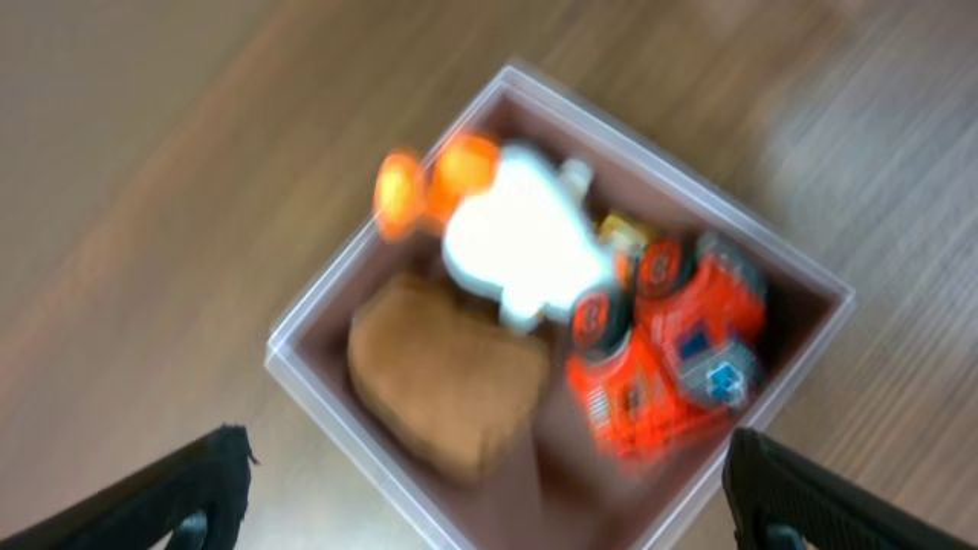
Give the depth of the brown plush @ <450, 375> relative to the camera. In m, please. Somewhere near 0.24 m.
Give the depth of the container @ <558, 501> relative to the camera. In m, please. Somewhere near 0.29 m.
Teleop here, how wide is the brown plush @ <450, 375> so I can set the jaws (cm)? It's about 10 cm across.
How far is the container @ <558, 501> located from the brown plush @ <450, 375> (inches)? They're about 4 in apart.
